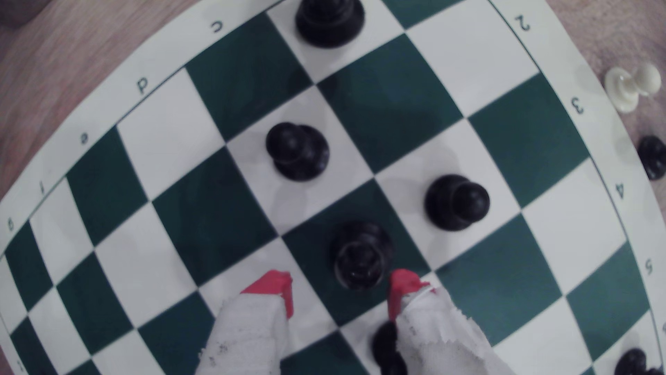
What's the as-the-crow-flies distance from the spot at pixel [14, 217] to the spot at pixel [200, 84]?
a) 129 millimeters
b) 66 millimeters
a
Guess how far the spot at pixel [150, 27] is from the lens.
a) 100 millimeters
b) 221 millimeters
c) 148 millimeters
c
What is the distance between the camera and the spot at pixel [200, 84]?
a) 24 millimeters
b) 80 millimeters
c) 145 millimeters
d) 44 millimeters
c
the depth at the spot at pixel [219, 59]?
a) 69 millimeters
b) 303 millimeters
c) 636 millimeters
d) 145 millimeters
d
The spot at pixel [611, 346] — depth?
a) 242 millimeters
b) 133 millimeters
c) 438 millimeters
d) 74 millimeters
b
